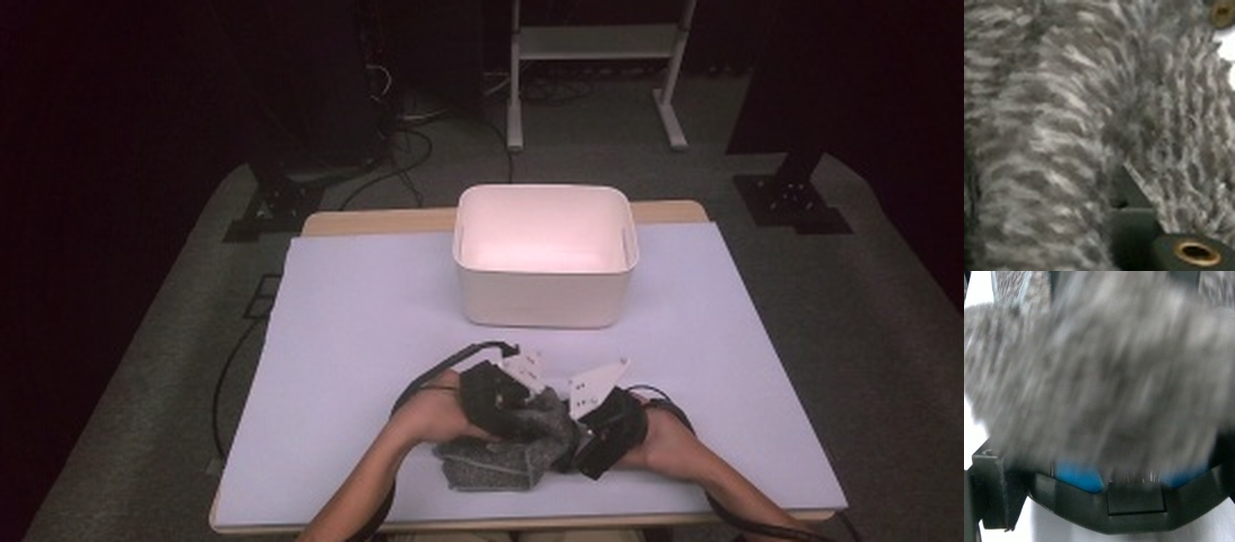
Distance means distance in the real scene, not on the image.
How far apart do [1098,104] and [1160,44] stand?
0.066 ft

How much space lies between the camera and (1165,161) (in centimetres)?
9.9

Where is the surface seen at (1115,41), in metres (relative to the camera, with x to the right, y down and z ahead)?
(0.002, -0.014, 0.083)

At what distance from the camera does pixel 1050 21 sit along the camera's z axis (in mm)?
82

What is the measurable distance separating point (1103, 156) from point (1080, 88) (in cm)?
1.0

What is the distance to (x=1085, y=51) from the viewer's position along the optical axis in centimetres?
8.0

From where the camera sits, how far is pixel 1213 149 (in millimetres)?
100

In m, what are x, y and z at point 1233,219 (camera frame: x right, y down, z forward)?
(0.022, 0.014, 0.102)

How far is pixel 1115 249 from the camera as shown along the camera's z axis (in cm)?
8.0

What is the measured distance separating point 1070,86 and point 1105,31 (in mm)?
10

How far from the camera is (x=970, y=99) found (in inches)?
3.24

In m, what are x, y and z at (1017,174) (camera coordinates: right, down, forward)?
(-0.011, 0.005, 0.074)

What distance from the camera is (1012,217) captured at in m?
0.072

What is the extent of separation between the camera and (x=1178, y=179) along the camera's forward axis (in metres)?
0.100

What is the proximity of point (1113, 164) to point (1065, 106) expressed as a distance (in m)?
0.014

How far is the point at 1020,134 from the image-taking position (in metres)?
0.076
